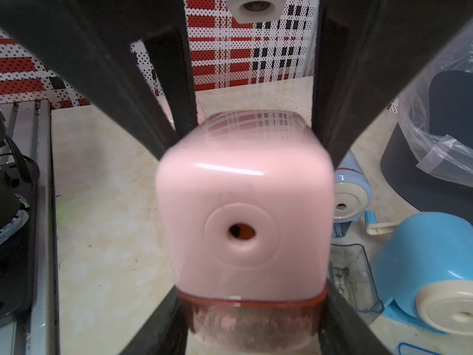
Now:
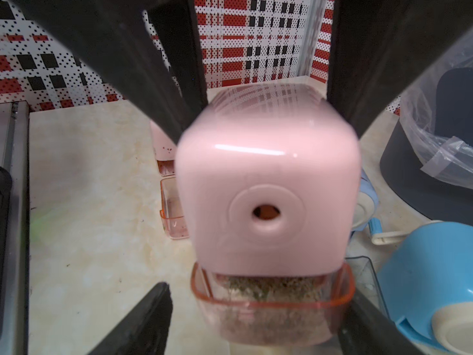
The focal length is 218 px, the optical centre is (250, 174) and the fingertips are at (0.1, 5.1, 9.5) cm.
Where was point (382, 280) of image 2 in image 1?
[374, 268]
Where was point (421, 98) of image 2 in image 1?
[416, 98]
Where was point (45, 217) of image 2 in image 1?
[68, 204]
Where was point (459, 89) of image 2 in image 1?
[449, 90]
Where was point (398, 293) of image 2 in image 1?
[388, 278]
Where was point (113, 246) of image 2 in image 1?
[129, 230]
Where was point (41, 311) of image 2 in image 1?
[68, 283]
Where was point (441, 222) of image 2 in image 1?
[428, 213]
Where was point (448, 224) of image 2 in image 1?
[434, 214]
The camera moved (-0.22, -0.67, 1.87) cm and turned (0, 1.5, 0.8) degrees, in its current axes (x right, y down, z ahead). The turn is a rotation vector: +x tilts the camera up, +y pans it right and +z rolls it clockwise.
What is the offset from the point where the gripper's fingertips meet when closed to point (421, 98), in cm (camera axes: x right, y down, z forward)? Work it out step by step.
Match in image 1: (416, 98)
Lens distortion: small
With the camera's turn undone = (416, 98) rotated by (0, -1.5, -0.8) degrees = (406, 97)
Parallax in x = 406 - 421 = -15 px
Pixels from centre = 406 - 250 = 156 px
Depth = (focal length · move right - pixels from centre · move ahead) / parallax = (218 · (-0.22) - 156 · 1.87) / (-15) = (-47.96 - 291.72) / (-15) = -339.68 / (-15) = 22.6 cm
Right of the camera ≈ 17.9 cm
Down from the camera ≈ -7.4 cm
Offset = (right, down, depth) - fingertips = (17.9, -7.4, 22.6) - (0.1, 5.1, 9.5) = (17.8, -12.5, 13.1) cm
Would closing now pinch that exact spot? no
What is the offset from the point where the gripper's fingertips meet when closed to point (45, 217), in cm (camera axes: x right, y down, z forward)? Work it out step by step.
Match in image 1: (68, 204)
Lens distortion: small
With the camera's turn undone = (68, 204) rotated by (0, -1.5, -0.8) degrees = (59, 207)
Parallax in x = 59 - 45 = 14 px
Pixels from centre = 59 - 250 = -191 px
Depth = (focal length · move right - pixels from centre · move ahead) / parallax = (218 · (-0.22) - (-191) · 1.87) / 14 = (-47.96 - (-357.17)) / 14 = 309.21 / 14 = 22.1 cm
Right of the camera ≈ -20.9 cm
Down from the camera ≈ 4.1 cm
Offset = (right, down, depth) - fingertips = (-20.9, 4.1, 22.1) - (0.1, 5.1, 9.5) = (-21.0, -1.0, 12.6) cm
Would closing now pinch that exact spot? no
